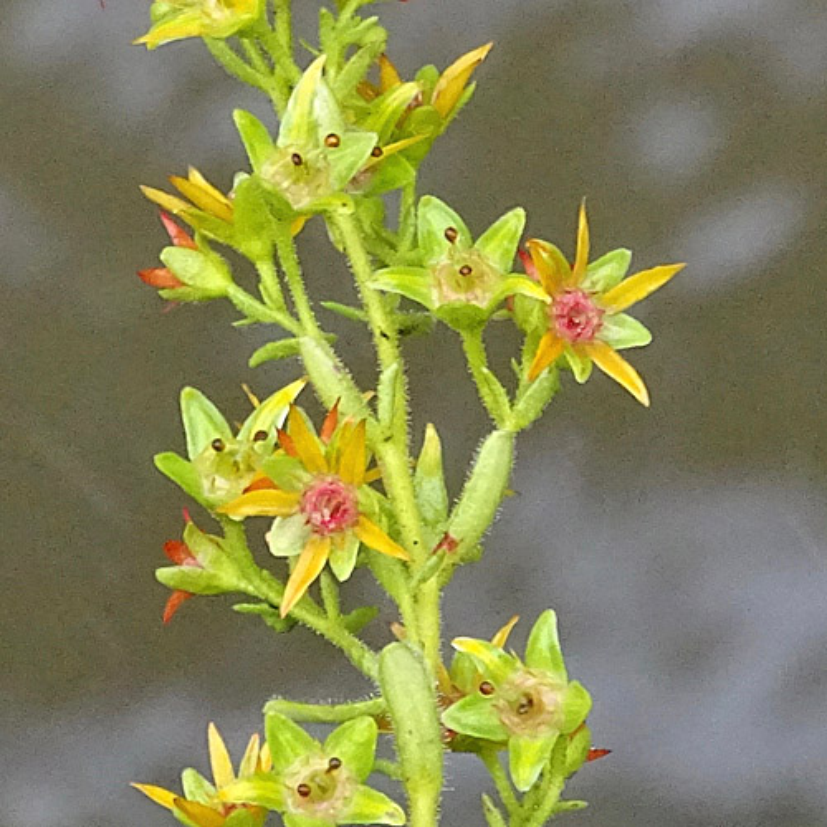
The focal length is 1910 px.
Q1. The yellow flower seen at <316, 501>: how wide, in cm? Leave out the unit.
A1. 1.1

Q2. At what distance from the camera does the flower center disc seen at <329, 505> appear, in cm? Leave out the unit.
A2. 10.8

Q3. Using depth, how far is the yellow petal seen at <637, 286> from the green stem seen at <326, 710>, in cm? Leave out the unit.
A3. 3.2

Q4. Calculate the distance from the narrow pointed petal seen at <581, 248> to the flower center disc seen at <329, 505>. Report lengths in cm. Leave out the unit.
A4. 2.2

